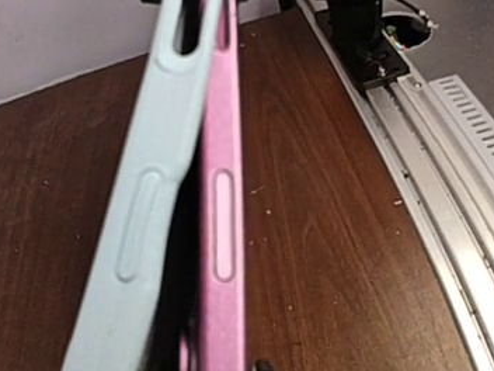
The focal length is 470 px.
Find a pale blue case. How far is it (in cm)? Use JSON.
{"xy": [112, 330], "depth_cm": 6.8}
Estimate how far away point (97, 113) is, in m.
0.66
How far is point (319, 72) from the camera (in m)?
0.57
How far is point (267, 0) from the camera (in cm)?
77.6
